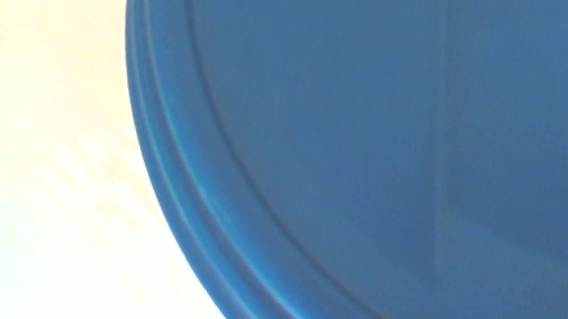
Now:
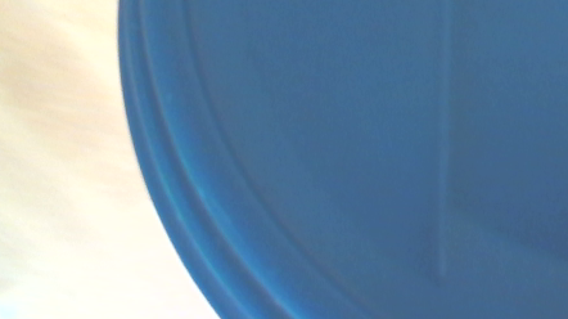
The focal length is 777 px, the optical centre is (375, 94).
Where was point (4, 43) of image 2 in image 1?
out of view
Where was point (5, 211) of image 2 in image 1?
out of view
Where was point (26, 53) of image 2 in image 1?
out of view
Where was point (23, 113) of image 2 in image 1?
out of view
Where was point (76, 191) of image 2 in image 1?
out of view
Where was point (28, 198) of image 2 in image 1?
out of view
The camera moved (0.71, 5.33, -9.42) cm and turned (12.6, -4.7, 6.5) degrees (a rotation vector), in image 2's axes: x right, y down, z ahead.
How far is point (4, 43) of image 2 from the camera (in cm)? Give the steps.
In image 1: out of view, so can't triangulate
Estimated depth ≈ 39.7 cm
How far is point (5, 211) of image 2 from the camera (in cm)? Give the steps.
In image 1: out of view, so can't triangulate
Estimated depth ≈ 43.0 cm
